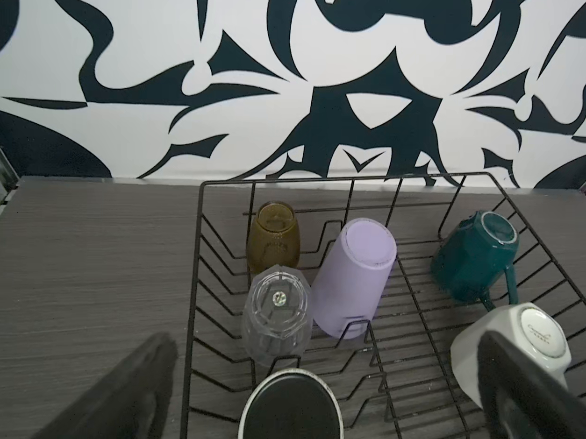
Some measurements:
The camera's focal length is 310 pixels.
1. Suppose the smooth lilac tumbler is dragged straight away from the angular cream mug seen at column 539, row 330. Which way does it move in the camera's view, left or right?
A. right
B. left
B
2. To hold on to the glazed dark-green mug seen at column 468, row 258 for as long as possible while panning, which way should the camera go, right or left?
A. left
B. right
B
3. The glazed dark-green mug seen at column 468, row 258 lands on which side, left or right, if the image is flipped side-to-side?
A. left
B. right
A
4. Rotate the picture 90 degrees anticlockwise: which edge, bottom or top, is the angular cream mug seen at column 539, row 330 now closer to?
A. bottom
B. top
B
